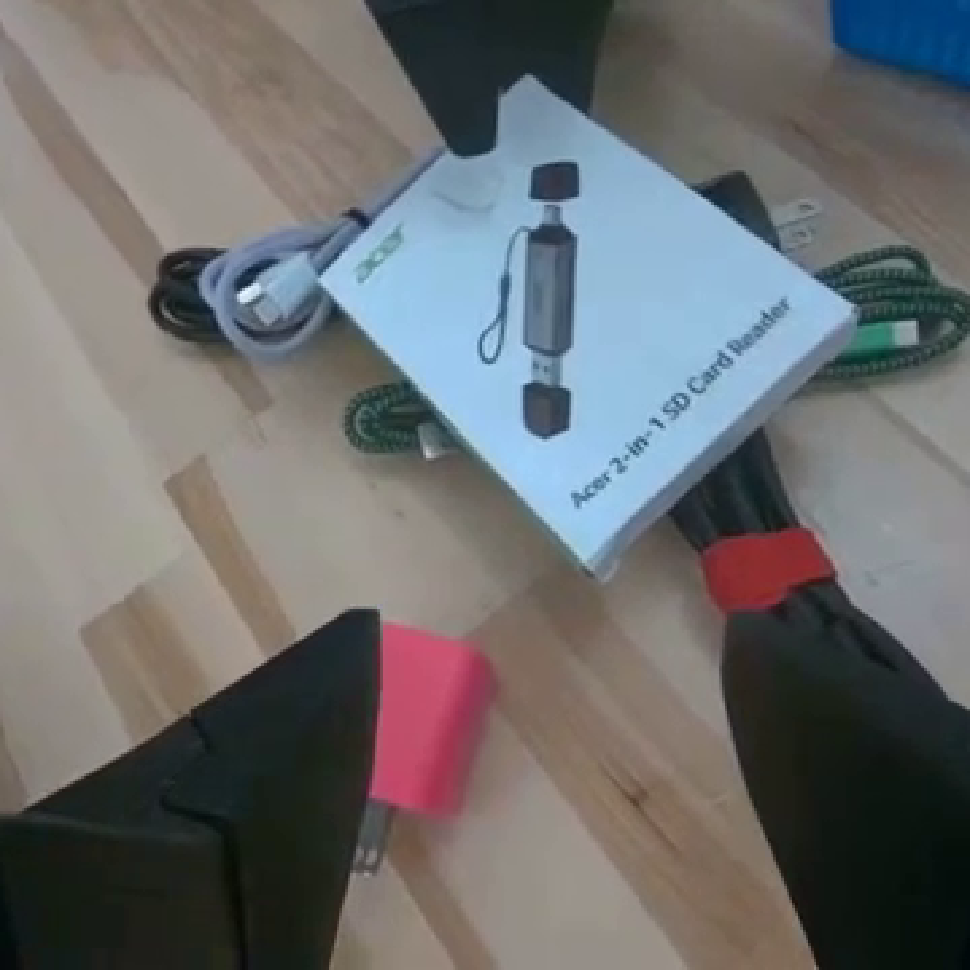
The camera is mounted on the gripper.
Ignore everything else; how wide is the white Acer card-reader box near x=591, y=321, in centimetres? 8.5 centimetres
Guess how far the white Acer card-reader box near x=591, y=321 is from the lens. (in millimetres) 215 millimetres
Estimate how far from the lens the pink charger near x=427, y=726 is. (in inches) 7.7 inches
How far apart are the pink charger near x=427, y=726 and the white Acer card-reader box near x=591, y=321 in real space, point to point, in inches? 4.1 inches
